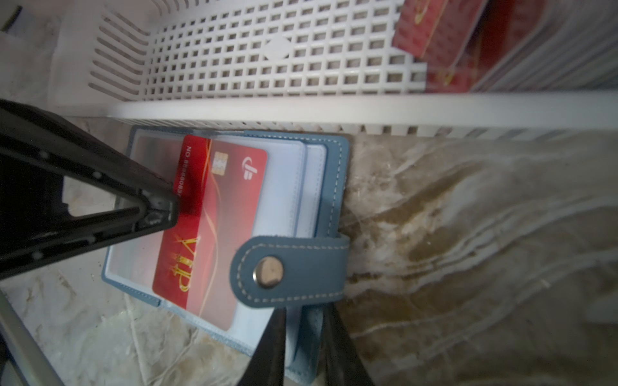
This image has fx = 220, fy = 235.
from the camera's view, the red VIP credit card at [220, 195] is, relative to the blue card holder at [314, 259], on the left.
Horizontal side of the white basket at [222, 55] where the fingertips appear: right
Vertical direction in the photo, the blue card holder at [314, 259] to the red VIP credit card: up.
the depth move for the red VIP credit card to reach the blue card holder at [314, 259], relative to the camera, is closer
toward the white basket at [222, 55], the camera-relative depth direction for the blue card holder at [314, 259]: farther
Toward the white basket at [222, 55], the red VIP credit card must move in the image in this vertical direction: up.
